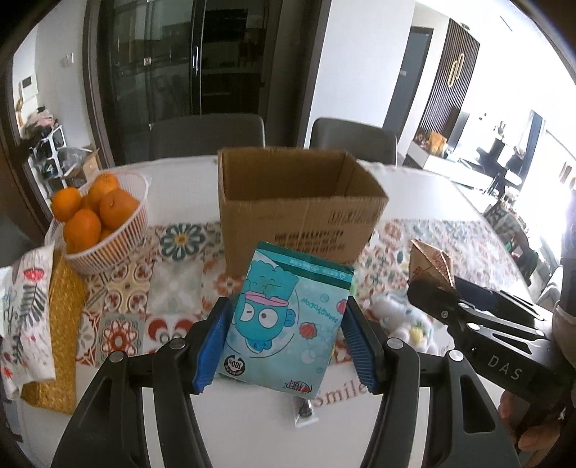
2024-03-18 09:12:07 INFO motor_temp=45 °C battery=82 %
Distance from the surface at (270, 401) to the surface at (362, 115)? Give it in centimeters. Answer: 167.6
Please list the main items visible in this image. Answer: The image shows a brown box, a basket of orange fruit, a blue packet with a cartoon character held in a black gripper, other packets, chairs and a table with a patterned covering.
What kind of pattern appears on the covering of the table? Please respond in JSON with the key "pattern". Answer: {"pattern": "patchwork of floral and decorative tiles"}
i need the depth for the open cardboard box @ (299, 205)
Give it in centimeters. Answer: 26.2
How far off is the open cardboard box @ (299, 205) from the blue tissue pack @ (284, 320)? Give it in centimeters. Answer: 18.5
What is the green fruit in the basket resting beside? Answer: The fruit in the basket is orange rather than green, and the basket stands on the left side of the table, next to some packaging.
what depth is the blue tissue pack @ (284, 320) at
Give it in centimeters. Answer: 9.6
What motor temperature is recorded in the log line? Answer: 45 °C
